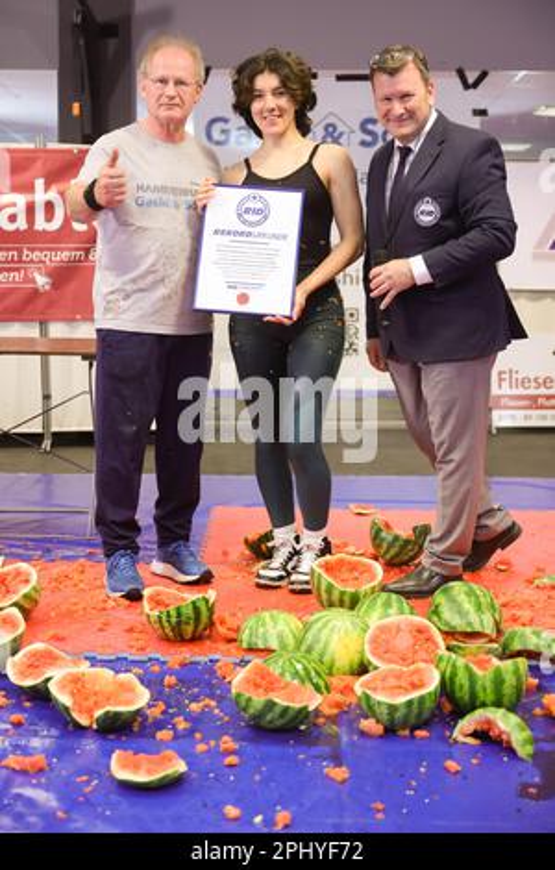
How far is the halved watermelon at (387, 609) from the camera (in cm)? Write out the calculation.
Opposite edges: (356, 615), (409, 601)
Actual size ≈ 15.2 cm
Size in pixels = √((409 − 356)² + (615 − 601)²) = 55 px
Focal length ≈ 930 px
Distance from the camera = focal length × actual size / size in pixels = 930 × 15.2 / 55 = 257.0 cm
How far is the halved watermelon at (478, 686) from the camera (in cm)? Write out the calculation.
Opposite edges: (441, 681), (527, 681)
Actual size ≈ 20.1 cm
Size in pixels = 527 − 441 = 86 px
Distance from the camera = focal length × actual size / size in pixels = 930 × 20.1 / 86 = 217.4 cm
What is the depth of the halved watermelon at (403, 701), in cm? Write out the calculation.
Opposite edges: (355, 693), (440, 693)
Actual size ≈ 19.7 cm
Size in pixels = 440 − 355 = 85 px
Distance from the camera = focal length × actual size / size in pixels = 930 × 19.7 / 85 = 215.5 cm
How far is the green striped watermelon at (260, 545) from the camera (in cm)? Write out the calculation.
Opposite edges: (263, 531), (263, 560)
Actual size ≈ 11.0 cm
Size in pixels = 560 − 531 = 29 px
Distance from the camera = focal length × actual size / size in pixels = 930 × 11.0 / 29 = 352.8 cm
